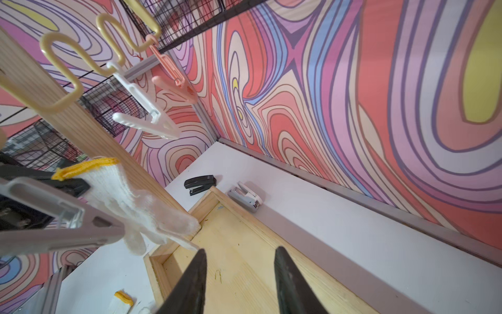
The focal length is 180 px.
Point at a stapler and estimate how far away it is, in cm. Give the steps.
Pixel: (199, 183)
Edge pixels: (187, 188), (214, 178)
Size in the image = sqrt((214 - 187)**2 + (188 - 178)**2) = 29 px
Real size ~ 9.7 cm
Distance from the camera = focal length * real size / size in the image = 180 * 9.7 / 29 = 60.2 cm
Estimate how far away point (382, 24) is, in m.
0.21
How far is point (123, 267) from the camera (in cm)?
51.2
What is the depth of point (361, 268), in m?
0.29
